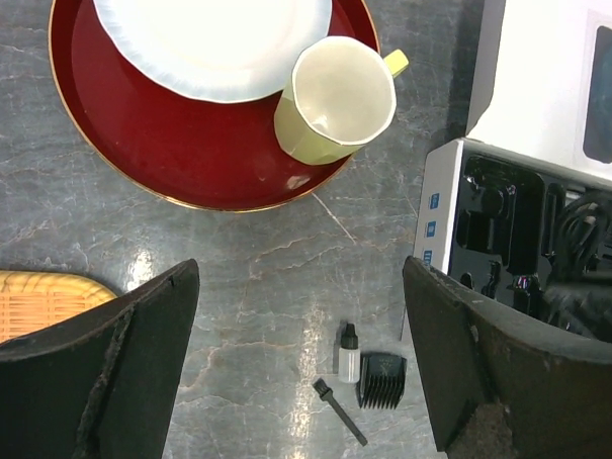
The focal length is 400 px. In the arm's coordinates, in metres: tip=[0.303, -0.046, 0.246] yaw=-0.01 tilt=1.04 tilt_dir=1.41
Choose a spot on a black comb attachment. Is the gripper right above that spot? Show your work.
Black comb attachment: pixel (381, 386)
Going straight down, the gripper lands at: (241, 272)
Error right in the picture ≈ 0.137 m
Error up in the picture ≈ -0.113 m
Picture right, in the arm's axes = (cos(yaw), sin(yaw)) = (cos(-0.01), sin(-0.01)) = (1.000, -0.010)
Picture up, in the arm's axes = (-sin(yaw), cos(yaw)) = (0.010, 1.000)
Move = error right × picture right + error up × picture up = 0.137 × (1.000, -0.010) + (-0.113) × (0.010, 1.000) = (0.136, -0.114) m
Goal = tip + move = (0.303, -0.046) + (0.136, -0.114) = (0.439, -0.160) m
Length of the move = √(0.136² + (-0.114)²) = 0.177 m
Lined up (within 0.02 m)? 0.177 ≥ 0.02, so no
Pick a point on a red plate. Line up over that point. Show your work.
Red plate: pixel (205, 156)
Going straight down, the gripper lands at: (241, 272)
Error right in the picture ≈ -0.036 m
Error up in the picture ≈ 0.108 m
Picture right, in the arm's axes = (cos(yaw), sin(yaw)) = (cos(-0.01), sin(-0.01)) = (1.000, -0.010)
Picture up, in the arm's axes = (-sin(yaw), cos(yaw)) = (0.010, 1.000)
Move = error right × picture right + error up × picture up = -0.036 × (1.000, -0.010) + 0.108 × (0.010, 1.000) = (-0.035, 0.108) m
Goal = tip + move = (0.303, -0.046) + (-0.035, 0.108) = (0.268, 0.062) m
Length of the move = √((-0.035)² + 0.108²) = 0.114 m
Lined up before the move (within 0.02 m)? 0.114 ≥ 0.02, so no
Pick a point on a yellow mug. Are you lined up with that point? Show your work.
Yellow mug: pixel (345, 85)
Going straight down, the gripper lands at: (241, 272)
Error right in the picture ≈ 0.072 m
Error up in the picture ≈ 0.149 m
Picture right, in the arm's axes = (cos(yaw), sin(yaw)) = (cos(-0.01), sin(-0.01)) = (1.000, -0.010)
Picture up, in the arm's axes = (-sin(yaw), cos(yaw)) = (0.010, 1.000)
Move = error right × picture right + error up × picture up = 0.072 × (1.000, -0.010) + 0.149 × (0.010, 1.000) = (0.073, 0.148) m
Goal = tip + move = (0.303, -0.046) + (0.073, 0.148) = (0.376, 0.102) m
Length of the move = √(0.073² + 0.148²) = 0.165 m
Lined up (within 0.02 m)? 0.165 ≥ 0.02, so no
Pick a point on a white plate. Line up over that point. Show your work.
White plate: pixel (214, 37)
Going straight down, the gripper lands at: (241, 272)
Error right in the picture ≈ -0.032 m
Error up in the picture ≈ 0.214 m
Picture right, in the arm's axes = (cos(yaw), sin(yaw)) = (cos(-0.01), sin(-0.01)) = (1.000, -0.010)
Picture up, in the arm's axes = (-sin(yaw), cos(yaw)) = (0.010, 1.000)
Move = error right × picture right + error up × picture up = -0.032 × (1.000, -0.010) + 0.214 × (0.010, 1.000) = (-0.030, 0.214) m
Goal = tip + move = (0.303, -0.046) + (-0.030, 0.214) = (0.273, 0.168) m
Length of the move = √((-0.030)² + 0.214²) = 0.216 m
Lined up before the move (within 0.02 m)? 0.216 ≥ 0.02, so no
